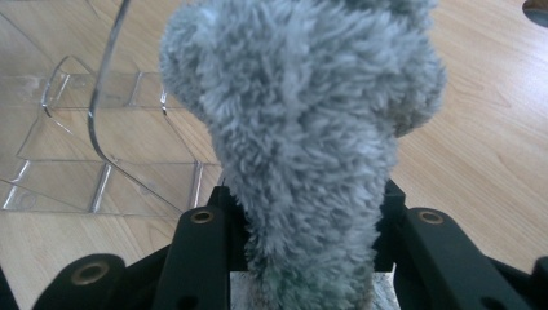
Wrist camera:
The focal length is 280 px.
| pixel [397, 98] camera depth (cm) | 6.3 |
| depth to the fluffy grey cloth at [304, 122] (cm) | 6.2 |
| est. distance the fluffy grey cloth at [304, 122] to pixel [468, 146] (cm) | 22.2 |
